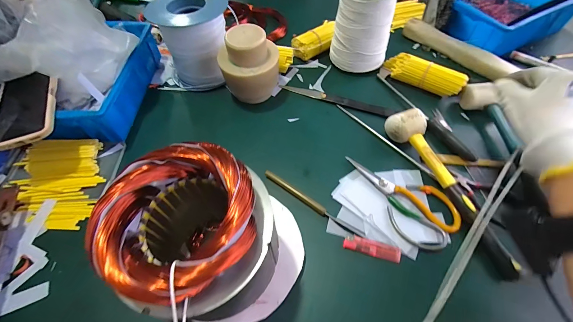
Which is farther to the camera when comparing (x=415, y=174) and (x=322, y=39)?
(x=322, y=39)

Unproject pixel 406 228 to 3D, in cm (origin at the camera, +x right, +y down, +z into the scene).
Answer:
(17.8, 9.9, 39.4)

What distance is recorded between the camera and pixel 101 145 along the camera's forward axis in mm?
489

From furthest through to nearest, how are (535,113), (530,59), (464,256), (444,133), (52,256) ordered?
(530,59), (444,133), (52,256), (464,256), (535,113)

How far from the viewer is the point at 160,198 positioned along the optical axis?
0.270m

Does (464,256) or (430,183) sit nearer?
(464,256)

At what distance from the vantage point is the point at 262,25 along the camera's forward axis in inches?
28.33

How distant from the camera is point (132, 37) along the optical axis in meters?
0.510

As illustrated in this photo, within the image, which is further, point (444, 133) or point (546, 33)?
point (546, 33)

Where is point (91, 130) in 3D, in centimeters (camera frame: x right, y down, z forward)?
(-33.8, -5.3, 46.1)

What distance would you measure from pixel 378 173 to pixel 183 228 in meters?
0.313

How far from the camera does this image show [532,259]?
297 millimetres

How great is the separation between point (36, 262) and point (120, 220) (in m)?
0.289

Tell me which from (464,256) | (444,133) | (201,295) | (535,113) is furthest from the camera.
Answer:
(444,133)

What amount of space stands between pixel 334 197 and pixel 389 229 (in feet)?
0.302

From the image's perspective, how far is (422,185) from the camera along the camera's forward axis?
0.426 m

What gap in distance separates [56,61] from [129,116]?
0.133 metres

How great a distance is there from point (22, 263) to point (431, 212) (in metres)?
0.601

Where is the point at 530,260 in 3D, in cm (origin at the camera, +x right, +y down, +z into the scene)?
(27.4, 11.2, 29.9)

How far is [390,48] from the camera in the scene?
65.8 centimetres

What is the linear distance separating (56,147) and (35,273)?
201 millimetres

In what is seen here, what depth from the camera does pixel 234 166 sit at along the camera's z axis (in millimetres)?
240

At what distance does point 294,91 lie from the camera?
1.843 feet
